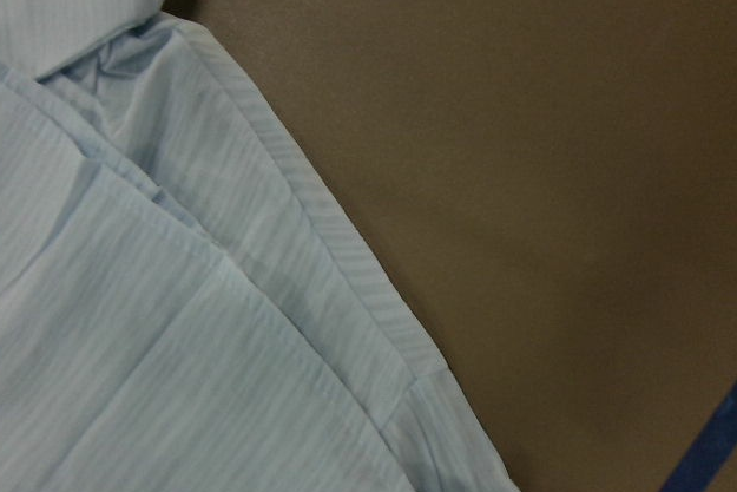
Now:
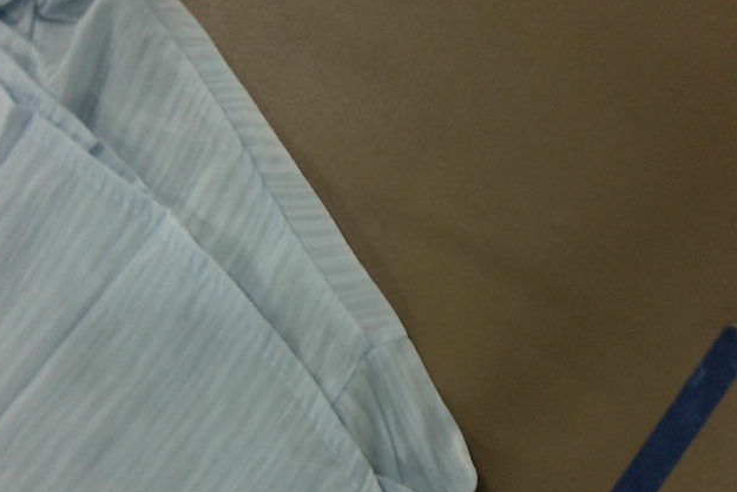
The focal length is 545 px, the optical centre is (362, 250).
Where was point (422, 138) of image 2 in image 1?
[459, 181]
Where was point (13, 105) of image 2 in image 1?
[82, 158]
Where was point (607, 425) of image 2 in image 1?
[639, 451]
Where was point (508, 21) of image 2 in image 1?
[539, 69]
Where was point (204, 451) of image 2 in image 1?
[263, 473]
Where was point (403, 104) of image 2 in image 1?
[440, 149]
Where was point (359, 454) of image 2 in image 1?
[404, 479]
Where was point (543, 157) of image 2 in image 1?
[573, 198]
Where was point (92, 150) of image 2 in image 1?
[155, 198]
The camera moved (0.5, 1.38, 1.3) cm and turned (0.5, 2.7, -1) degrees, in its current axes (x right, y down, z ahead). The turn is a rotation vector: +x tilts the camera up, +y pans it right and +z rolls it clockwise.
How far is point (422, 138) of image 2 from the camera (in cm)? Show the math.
Same point in image 1: (459, 181)
Lens distortion: small
With the camera's turn undone = (459, 181) rotated by (-0.5, -2.7, 1) degrees = (434, 188)
Shift in y = 188 − 138 = 50 px
Pixels from centre = 188 − 250 = -62 px
Depth = (focal length × move down − pixels from centre × move ahead) / shift = (545 × 1.38 − (-62) × 1.3) / 50 = (752.1 − (-80.6)) / 50 = 832.7 / 50 = 16.7 cm
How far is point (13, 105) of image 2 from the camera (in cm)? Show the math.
Same point in image 1: (82, 158)
Lens distortion: small
With the camera's turn undone = (82, 158) rotated by (-0.5, -2.7, 1) degrees = (51, 155)
Shift in y = 155 − 105 = 50 px
Pixels from centre = 155 − 250 = -95 px
Depth = (focal length × move down − pixels from centre × move ahead) / shift = (545 × 1.38 − (-95) × 1.3) / 50 = (752.1 − (-123.5)) / 50 = 875.6 / 50 = 17.5 cm
